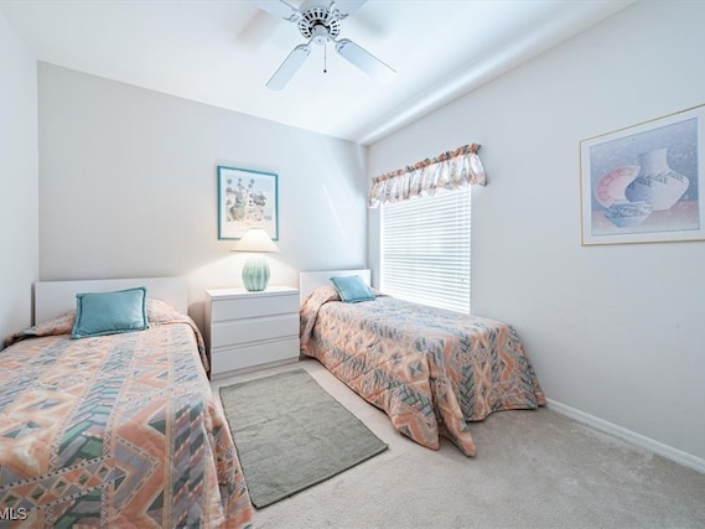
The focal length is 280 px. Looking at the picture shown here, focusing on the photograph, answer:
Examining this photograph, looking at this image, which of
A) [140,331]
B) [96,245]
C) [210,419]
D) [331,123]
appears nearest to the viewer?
[210,419]

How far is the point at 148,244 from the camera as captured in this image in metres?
2.48

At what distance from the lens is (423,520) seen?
1181 mm

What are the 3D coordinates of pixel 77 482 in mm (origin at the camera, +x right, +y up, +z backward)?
(-805, -636, -775)

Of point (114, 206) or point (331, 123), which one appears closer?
point (114, 206)

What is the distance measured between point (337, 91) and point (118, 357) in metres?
2.60

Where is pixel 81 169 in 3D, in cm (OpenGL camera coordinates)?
(-226, 79, -221)

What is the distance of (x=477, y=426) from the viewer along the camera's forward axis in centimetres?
183

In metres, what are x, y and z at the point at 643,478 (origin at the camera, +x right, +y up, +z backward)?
(1.42, -1.05, -1.46)

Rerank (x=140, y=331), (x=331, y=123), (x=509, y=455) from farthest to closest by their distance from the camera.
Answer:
(x=331, y=123) > (x=140, y=331) > (x=509, y=455)

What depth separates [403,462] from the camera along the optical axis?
1514 mm

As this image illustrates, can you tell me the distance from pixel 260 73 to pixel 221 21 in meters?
0.53

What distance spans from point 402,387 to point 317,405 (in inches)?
25.8

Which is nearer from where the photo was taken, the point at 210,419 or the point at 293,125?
the point at 210,419

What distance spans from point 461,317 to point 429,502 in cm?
140

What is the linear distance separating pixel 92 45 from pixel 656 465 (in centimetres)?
434

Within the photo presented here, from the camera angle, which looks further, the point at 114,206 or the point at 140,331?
the point at 114,206

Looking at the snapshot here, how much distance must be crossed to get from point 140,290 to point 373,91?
262 cm

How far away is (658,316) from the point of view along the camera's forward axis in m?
1.67

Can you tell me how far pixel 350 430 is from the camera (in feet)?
5.76

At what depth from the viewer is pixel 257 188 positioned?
2.98m

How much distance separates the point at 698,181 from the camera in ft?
5.02

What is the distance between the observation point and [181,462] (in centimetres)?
91
